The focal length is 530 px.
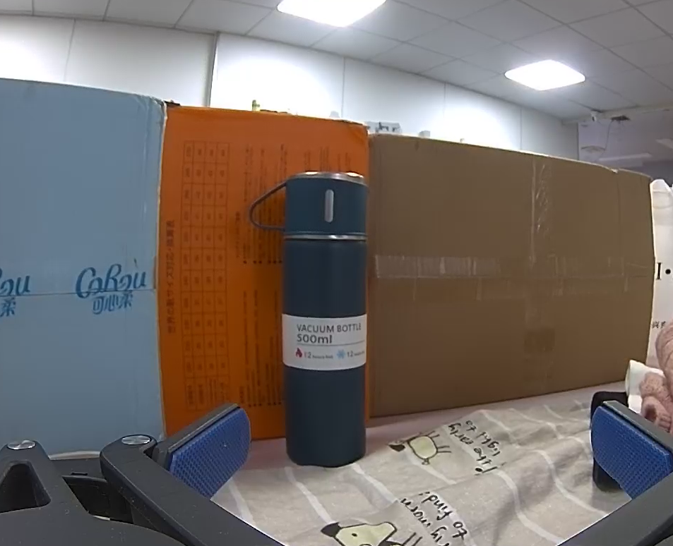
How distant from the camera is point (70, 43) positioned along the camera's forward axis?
3437 mm

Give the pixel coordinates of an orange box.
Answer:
(229, 274)

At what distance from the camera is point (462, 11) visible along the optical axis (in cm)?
344.2

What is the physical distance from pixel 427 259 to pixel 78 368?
0.339m

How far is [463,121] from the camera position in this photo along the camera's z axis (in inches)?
200.62

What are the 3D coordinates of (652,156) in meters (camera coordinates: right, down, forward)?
(3.767, -1.448, 5.457)

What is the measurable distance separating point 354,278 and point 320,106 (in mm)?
4255

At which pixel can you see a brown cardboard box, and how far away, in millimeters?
[506,274], 550 millimeters

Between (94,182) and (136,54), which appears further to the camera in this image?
(136,54)

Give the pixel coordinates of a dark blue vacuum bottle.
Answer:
[325,319]

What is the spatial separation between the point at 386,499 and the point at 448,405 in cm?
23.1

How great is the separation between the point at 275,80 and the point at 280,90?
0.104 metres

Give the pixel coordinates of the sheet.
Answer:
(457, 470)

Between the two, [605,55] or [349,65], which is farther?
[349,65]

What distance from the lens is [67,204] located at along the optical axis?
12.73 inches

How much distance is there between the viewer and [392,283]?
0.507m

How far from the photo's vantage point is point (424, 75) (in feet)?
16.012

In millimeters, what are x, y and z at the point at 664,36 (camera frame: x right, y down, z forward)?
(2458, -1882, 3205)

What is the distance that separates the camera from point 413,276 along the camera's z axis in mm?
513

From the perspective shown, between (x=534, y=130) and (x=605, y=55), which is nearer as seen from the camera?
(x=605, y=55)

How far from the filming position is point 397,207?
0.507 m
